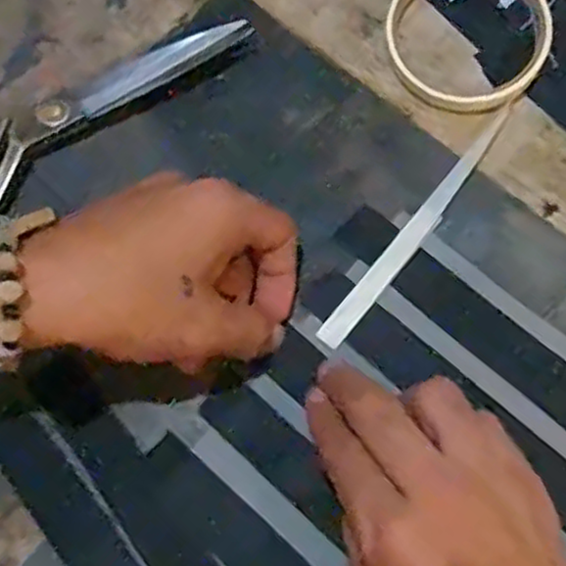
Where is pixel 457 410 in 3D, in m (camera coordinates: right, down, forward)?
(0.070, 0.051, 0.297)

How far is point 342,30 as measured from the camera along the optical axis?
1.295 feet

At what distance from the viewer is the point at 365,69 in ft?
1.274

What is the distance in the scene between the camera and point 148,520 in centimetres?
33.3

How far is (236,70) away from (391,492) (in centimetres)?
22.9

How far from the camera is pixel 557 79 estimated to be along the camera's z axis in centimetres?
37.6

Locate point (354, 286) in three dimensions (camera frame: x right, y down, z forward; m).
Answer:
(0.036, 0.001, 0.359)

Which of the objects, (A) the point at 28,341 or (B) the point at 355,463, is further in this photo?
(B) the point at 355,463

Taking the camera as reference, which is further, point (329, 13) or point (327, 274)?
point (329, 13)

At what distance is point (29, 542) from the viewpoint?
33.4cm

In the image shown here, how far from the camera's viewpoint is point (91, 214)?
0.286 m

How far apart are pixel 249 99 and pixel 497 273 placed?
0.517ft

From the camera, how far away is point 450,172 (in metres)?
0.369

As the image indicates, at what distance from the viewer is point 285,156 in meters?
0.376

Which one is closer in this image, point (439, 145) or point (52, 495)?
point (52, 495)

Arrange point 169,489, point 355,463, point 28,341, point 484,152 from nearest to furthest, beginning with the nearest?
point 28,341
point 355,463
point 169,489
point 484,152

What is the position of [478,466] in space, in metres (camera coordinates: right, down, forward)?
(0.075, 0.070, 0.283)

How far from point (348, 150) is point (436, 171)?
0.047 m

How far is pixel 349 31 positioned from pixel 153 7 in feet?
0.365

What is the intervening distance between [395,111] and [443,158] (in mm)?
36

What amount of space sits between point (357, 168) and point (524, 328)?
4.51 inches

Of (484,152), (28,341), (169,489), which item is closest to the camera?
(28,341)

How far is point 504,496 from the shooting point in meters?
0.278
